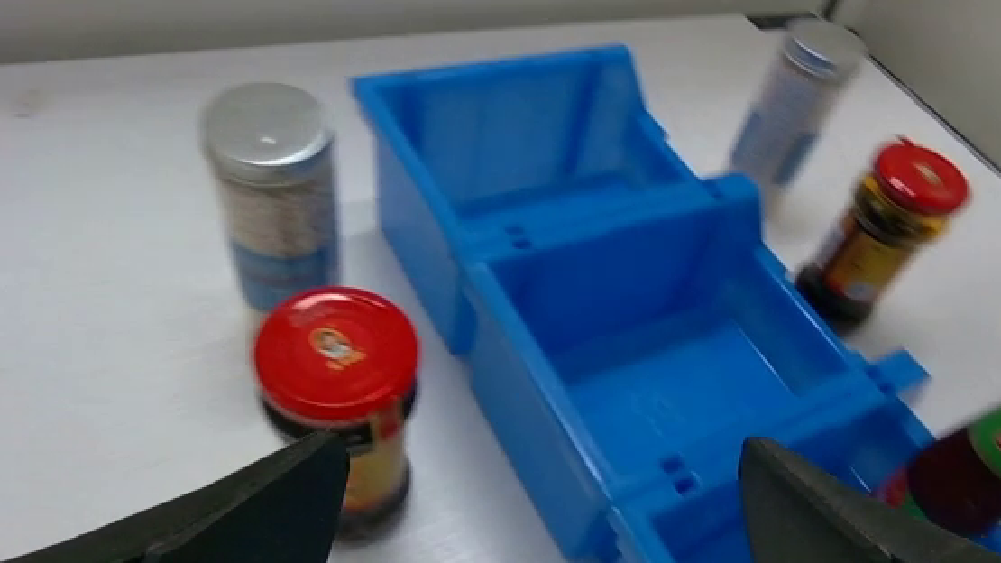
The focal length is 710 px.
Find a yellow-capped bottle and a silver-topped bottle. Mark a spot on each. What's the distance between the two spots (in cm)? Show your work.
Yellow-capped bottle: pixel (967, 480), depth ~ 33.4 cm
Silver-topped bottle: pixel (266, 138), depth ~ 32.4 cm
Offset in the image plane ~ 36.6 cm
Depth offset = 33.4 - 32.4 = 1.0 cm
Distance = sqrt(offset in the image plane**2 + depth offset**2) = sqrt(36.6**2 + 1.0**2) = 36.6 cm
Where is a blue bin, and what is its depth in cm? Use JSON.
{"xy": [498, 152], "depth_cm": 51.8}
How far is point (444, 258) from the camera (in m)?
0.391
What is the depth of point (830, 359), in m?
0.462
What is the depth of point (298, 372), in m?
0.274
